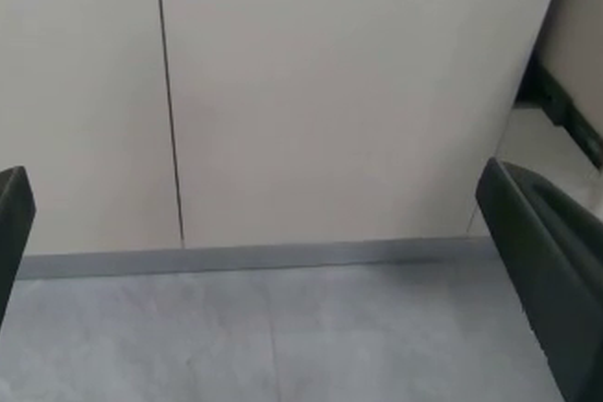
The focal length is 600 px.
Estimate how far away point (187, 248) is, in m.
0.890
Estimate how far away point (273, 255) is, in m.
1.003
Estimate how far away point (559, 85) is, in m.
0.665
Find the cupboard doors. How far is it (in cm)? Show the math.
Pixel: (177, 37)
Edges: (168, 58), (526, 58)
Size in pixels = 526 − 168 = 358 px
Actual size ≈ 41.4 cm
Distance = focal length × actual size ÷ size in pixels = 600 × 41.4 ÷ 358 = 69.4 cm
